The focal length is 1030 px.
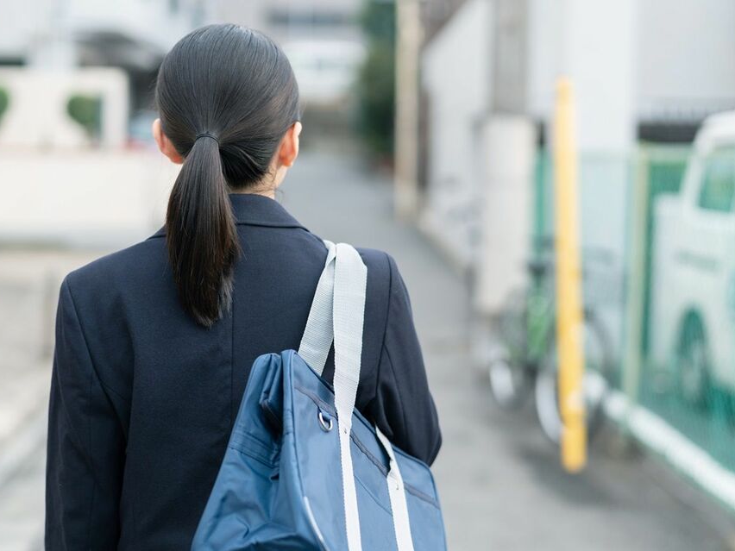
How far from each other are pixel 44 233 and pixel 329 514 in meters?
14.9

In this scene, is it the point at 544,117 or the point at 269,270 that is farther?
the point at 544,117

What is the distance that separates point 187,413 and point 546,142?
8536 mm

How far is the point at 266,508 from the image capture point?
4.31 feet

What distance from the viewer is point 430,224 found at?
57.2 ft

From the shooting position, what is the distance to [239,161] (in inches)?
60.5

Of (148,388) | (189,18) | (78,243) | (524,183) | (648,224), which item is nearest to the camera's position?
(148,388)

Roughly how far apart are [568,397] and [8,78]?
42.8 ft

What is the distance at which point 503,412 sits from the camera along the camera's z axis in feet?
22.4

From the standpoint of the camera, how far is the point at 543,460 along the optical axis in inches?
227

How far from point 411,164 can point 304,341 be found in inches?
733

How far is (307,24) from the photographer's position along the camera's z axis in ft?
161

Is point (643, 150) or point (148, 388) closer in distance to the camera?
point (148, 388)

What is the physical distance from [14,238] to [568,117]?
11525mm

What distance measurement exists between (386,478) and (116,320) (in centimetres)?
46

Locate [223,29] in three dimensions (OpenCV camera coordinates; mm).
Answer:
(-220, -374, 1558)

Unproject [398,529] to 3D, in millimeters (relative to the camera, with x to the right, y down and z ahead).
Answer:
(44, 364, 1474)

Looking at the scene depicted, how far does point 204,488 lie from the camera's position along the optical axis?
152cm

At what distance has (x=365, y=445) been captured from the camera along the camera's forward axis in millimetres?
1487

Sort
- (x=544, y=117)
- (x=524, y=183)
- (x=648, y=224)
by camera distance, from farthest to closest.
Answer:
(x=544, y=117) → (x=524, y=183) → (x=648, y=224)

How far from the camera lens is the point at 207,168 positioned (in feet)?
4.72

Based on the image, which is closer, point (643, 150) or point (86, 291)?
point (86, 291)

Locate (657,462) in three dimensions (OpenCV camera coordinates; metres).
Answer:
(1.59, 1.02, 5.65)
